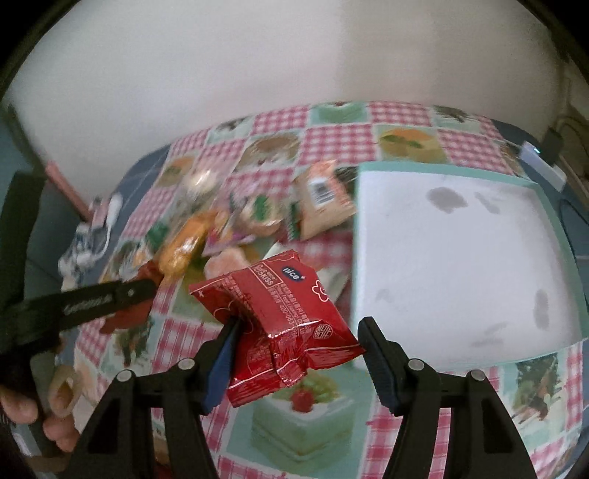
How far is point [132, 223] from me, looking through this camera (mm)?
About 386 mm.
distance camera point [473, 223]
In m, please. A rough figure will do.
About 0.20 m.
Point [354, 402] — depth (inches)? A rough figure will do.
About 6 in.
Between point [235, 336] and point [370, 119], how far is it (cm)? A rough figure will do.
About 42 cm.
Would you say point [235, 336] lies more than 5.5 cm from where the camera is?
Yes.
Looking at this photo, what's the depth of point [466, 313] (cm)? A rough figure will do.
About 16 cm.
